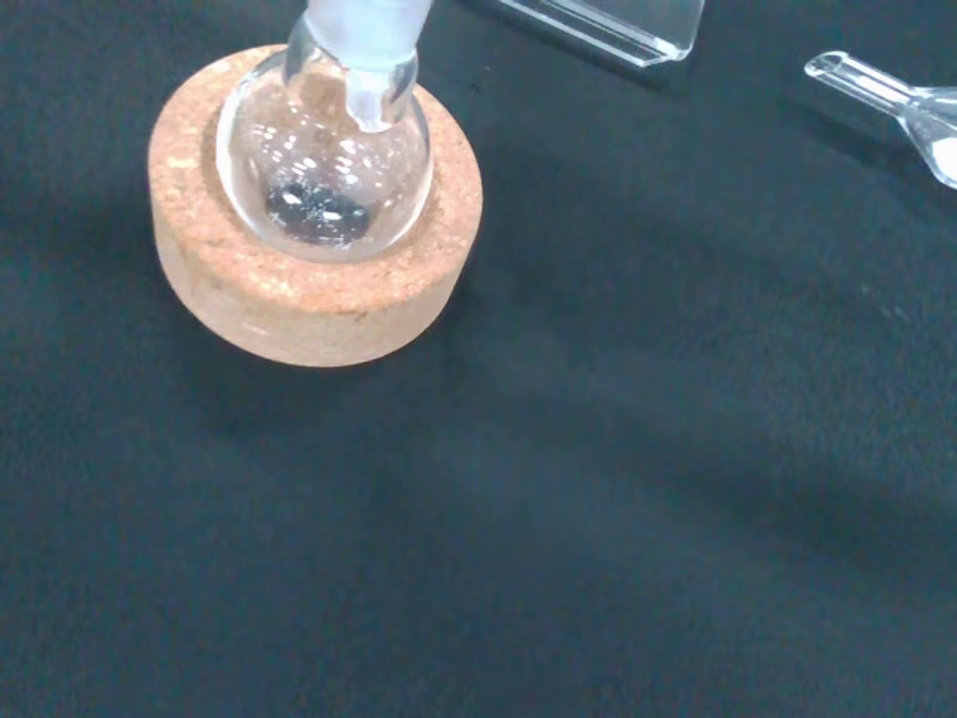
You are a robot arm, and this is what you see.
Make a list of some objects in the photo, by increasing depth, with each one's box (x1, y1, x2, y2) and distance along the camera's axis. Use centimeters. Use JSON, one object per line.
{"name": "clear glass flask", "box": [217, 0, 432, 262], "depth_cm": 19.9}
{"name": "round cork stand", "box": [148, 46, 483, 366], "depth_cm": 20.1}
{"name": "clear glass flask", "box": [804, 51, 957, 188], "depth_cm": 31.8}

